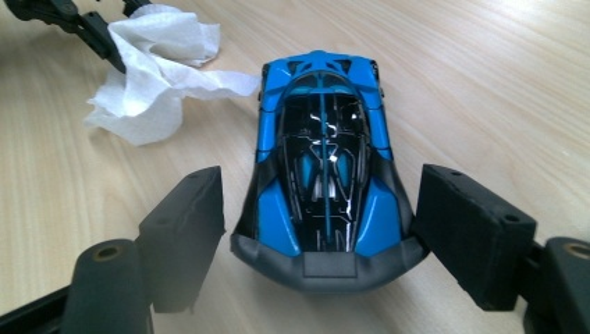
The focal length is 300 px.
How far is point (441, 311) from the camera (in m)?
0.12
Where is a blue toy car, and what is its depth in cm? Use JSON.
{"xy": [322, 235], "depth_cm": 11.1}
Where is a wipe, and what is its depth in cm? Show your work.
Position in the image: (166, 45)
Endpoints: (93, 103), (219, 38)
Apparent size = √((219 - 93)² + (103 - 38)²) = 142 px
True size ≈ 9.8 cm
Depth = focal length × true size / apparent size = 300 × 9.8 / 142 = 20.7 cm
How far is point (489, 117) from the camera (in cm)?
17.3
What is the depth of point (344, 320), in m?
0.12
